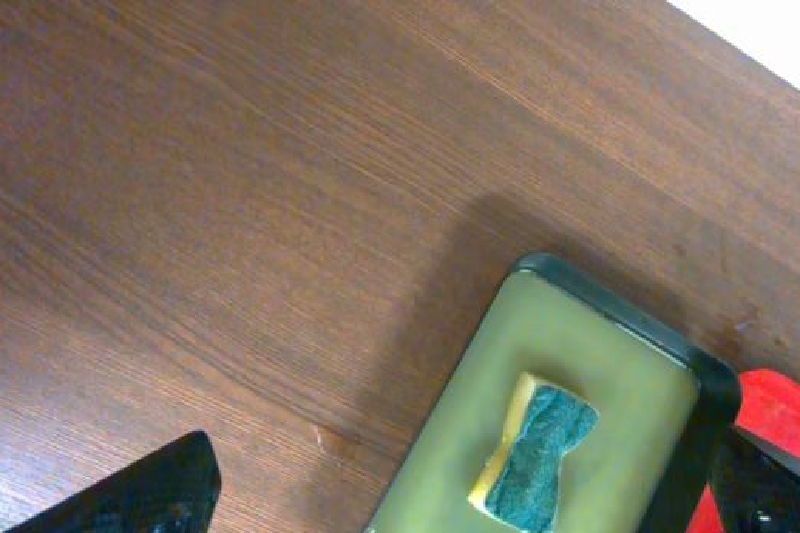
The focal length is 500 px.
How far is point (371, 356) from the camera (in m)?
0.332
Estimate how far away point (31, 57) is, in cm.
30.7
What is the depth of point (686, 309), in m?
0.385
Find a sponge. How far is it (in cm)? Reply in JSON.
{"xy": [550, 422], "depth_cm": 32.6}
